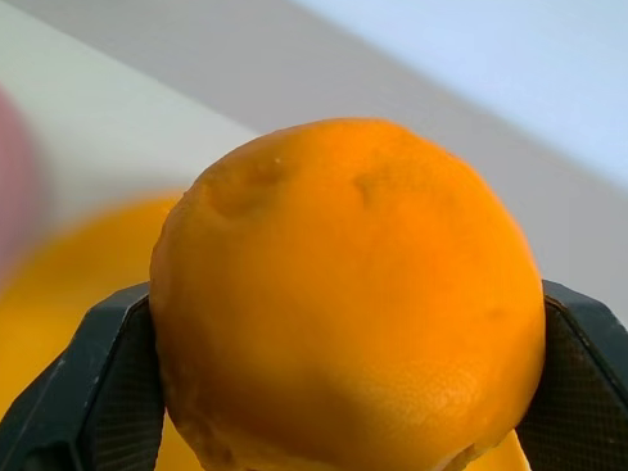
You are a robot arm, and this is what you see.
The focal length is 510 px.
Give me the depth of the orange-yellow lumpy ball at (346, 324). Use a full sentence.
From where the picture was taken, the orange-yellow lumpy ball at (346, 324) is about 6 cm away.
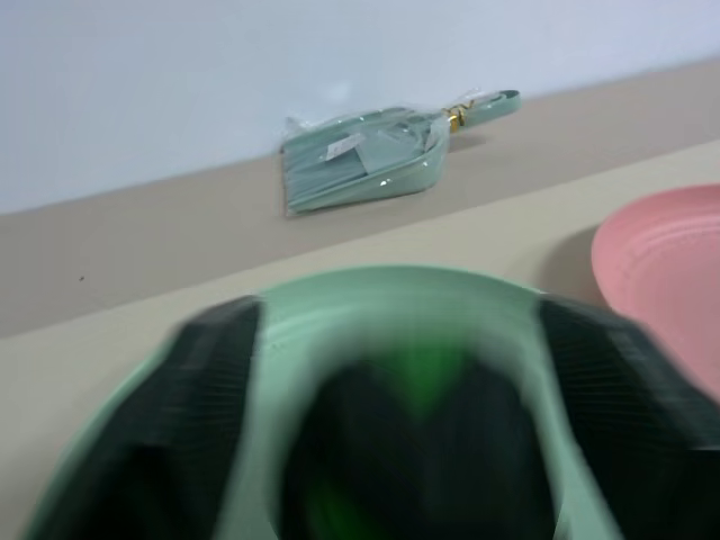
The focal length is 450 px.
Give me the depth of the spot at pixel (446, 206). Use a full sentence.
From where the picture was taken, the spot at pixel (446, 206) is about 30 cm away.
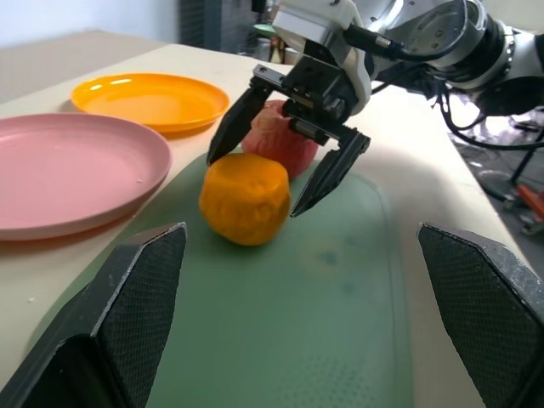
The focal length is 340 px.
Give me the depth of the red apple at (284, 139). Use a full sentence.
From where the picture was taken, the red apple at (284, 139) is about 29 cm away.
